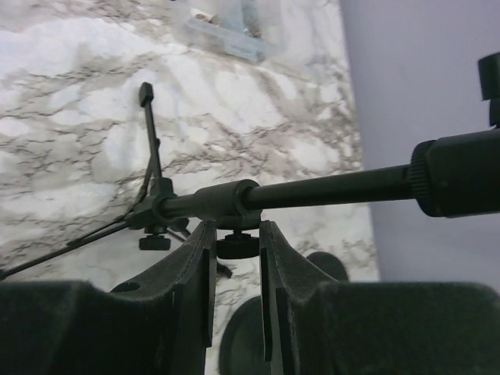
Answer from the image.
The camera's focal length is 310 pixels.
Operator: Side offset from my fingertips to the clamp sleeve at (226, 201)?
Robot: Left by 0.6 centimetres
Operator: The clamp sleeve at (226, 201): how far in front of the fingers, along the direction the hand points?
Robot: 0.6 centimetres
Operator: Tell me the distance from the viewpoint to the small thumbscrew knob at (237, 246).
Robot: 13.9 centimetres
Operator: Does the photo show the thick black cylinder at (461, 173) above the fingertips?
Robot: Yes
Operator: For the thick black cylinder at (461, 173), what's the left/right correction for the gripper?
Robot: Right by 6.0 centimetres
